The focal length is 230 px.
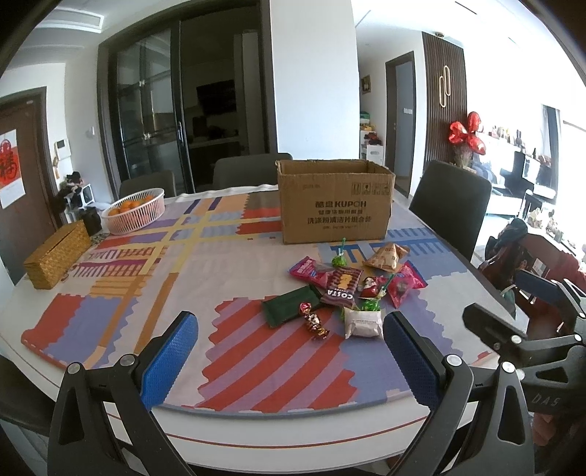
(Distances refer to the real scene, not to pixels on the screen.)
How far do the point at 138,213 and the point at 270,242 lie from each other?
0.45 metres

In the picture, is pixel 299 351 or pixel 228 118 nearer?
pixel 299 351

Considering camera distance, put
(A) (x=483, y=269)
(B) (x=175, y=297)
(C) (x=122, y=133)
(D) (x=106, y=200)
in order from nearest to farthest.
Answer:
(B) (x=175, y=297)
(A) (x=483, y=269)
(C) (x=122, y=133)
(D) (x=106, y=200)

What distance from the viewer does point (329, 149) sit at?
4.904 feet

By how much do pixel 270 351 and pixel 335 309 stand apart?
0.11m

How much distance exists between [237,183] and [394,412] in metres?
0.97

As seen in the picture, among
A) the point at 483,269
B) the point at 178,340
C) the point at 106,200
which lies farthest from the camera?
the point at 106,200

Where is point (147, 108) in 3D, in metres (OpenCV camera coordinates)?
(-1.189, -1.165, 1.318)

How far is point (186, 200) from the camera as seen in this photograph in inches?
31.78

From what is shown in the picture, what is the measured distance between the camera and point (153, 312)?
317 mm

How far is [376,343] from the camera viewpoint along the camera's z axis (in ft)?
0.85

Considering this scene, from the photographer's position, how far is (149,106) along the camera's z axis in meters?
1.31

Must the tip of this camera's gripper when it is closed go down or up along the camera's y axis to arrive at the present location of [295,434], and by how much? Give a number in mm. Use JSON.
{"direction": "down", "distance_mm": 151}

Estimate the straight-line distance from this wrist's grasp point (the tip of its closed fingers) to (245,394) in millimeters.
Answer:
157

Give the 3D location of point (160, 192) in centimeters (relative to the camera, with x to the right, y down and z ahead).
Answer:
(-48.1, -21.1, 71.6)

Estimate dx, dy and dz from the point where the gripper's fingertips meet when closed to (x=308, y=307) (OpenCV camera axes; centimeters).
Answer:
(2.6, 4.6, 17.4)

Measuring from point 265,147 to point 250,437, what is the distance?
1.67 metres

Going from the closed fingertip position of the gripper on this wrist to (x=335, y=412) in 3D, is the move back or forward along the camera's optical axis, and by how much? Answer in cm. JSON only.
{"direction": "forward", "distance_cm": 5.6}

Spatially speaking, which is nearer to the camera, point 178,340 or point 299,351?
point 178,340

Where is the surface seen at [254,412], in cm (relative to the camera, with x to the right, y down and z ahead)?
(-3.7, 17.2, 19.0)

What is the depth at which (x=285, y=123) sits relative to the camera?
4.538ft

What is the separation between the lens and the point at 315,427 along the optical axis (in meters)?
0.17

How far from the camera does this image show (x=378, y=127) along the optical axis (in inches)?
130.26

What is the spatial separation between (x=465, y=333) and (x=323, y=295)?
23.1cm

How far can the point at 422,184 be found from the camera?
875 mm

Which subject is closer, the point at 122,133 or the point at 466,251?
the point at 466,251

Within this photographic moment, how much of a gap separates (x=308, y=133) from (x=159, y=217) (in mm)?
1182
